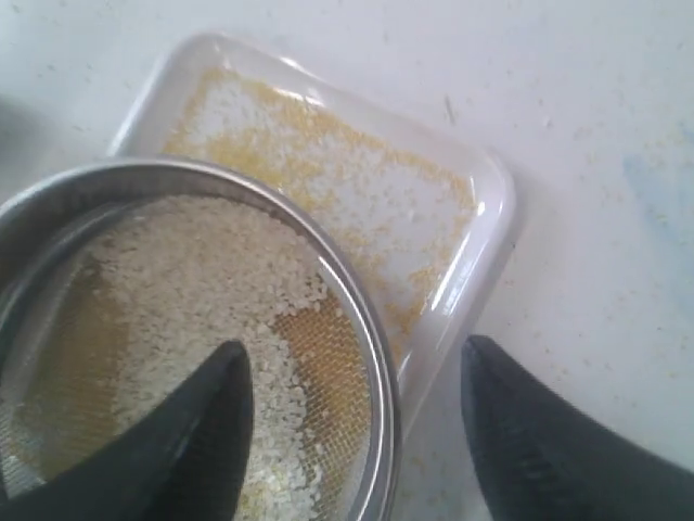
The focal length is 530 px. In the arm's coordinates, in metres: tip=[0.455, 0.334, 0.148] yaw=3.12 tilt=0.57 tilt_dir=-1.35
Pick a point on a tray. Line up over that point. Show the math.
Tray: at (415, 203)
Spot straight below the gripper: (385, 365)
Offset right in the picture ≈ 0.014 m
Offset up in the picture ≈ 0.076 m
Picture right, in the arm's axes = (cos(yaw), sin(yaw)) = (cos(3.12), sin(3.12)) = (-1.000, 0.022)
Picture up, in the arm's axes = (-sin(yaw), cos(yaw)) = (-0.022, -1.000)
Move = offset right × picture right + offset up × picture up = 0.014 × (-1.000, 0.022) + 0.076 × (-0.022, -1.000) = (-0.016, -0.076) m
New position = tip + move = (0.455, 0.334) + (-0.016, -0.076) = (0.439, 0.258) m
Length of the move = √((-0.016)² + (-0.076)²) = 0.078 m
Lined up before moving (within 0.02 m)? 0.078 ≥ 0.02, so no
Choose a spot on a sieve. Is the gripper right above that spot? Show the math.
Sieve: at (54, 411)
Spot straight below the gripper: (385, 365)
Offset right in the picture ≈ -0.156 m
Offset up in the picture ≈ -0.024 m
Picture right, in the arm's axes = (cos(yaw), sin(yaw)) = (cos(3.12), sin(3.12)) = (-1.000, 0.022)
Picture up, in the arm's axes = (-sin(yaw), cos(yaw)) = (-0.022, -1.000)
Move = offset right × picture right + offset up × picture up = -0.156 × (-1.000, 0.022) + (-0.024) × (-0.022, -1.000) = (0.157, 0.021) m
New position = tip + move = (0.455, 0.334) + (0.157, 0.021) = (0.612, 0.355) m
Length of the move = √(0.157² + 0.021²) = 0.158 m
Lined up (within 0.02 m)? 0.158 ≥ 0.02, so no
